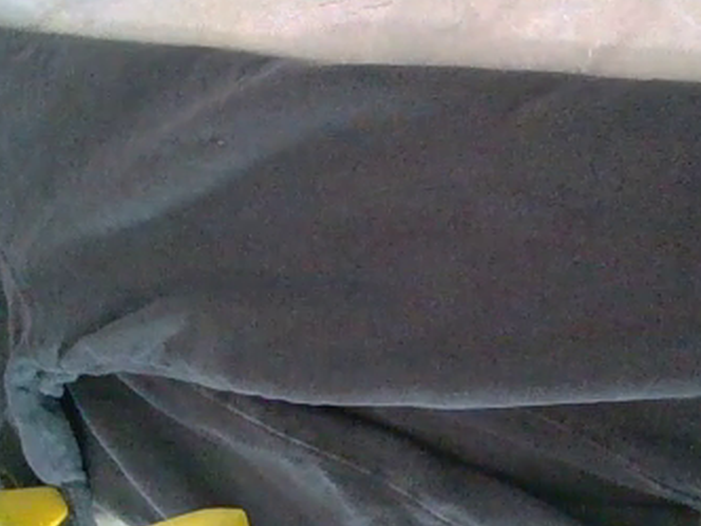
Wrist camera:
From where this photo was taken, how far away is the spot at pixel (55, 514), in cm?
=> 39.9 centimetres.
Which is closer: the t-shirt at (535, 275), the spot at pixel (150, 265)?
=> The t-shirt at (535, 275).
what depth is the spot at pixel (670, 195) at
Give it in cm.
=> 20.4 centimetres.
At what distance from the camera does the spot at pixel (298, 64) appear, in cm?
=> 27.1 centimetres.
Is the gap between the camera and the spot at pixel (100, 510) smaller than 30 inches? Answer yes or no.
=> Yes.
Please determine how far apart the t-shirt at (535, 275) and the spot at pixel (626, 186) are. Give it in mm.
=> 38 millimetres.
